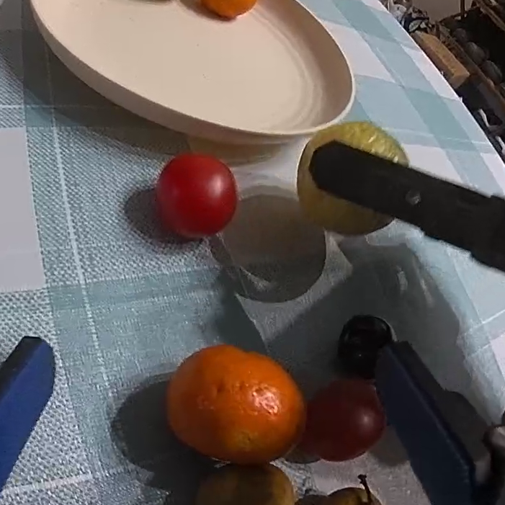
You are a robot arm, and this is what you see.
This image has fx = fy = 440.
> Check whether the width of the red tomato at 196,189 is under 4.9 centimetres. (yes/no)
Yes
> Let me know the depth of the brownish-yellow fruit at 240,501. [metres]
About 0.117 metres
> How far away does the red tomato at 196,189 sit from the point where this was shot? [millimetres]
About 174 millimetres
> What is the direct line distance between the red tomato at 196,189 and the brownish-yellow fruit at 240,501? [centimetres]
About 11.5 centimetres
